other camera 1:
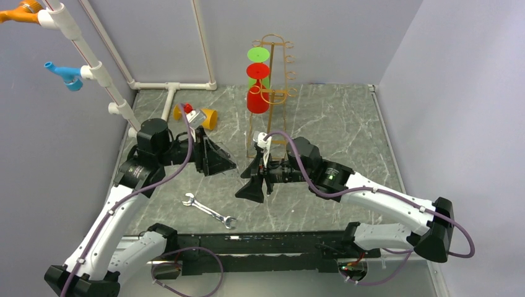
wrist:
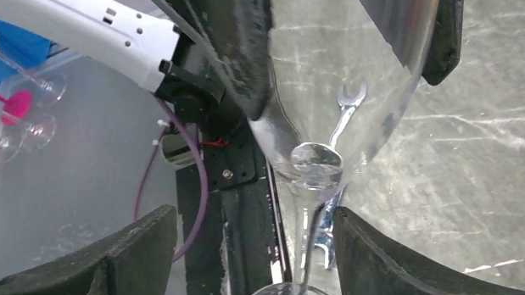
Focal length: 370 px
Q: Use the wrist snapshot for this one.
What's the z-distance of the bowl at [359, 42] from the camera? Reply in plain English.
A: It's 84 millimeters away.
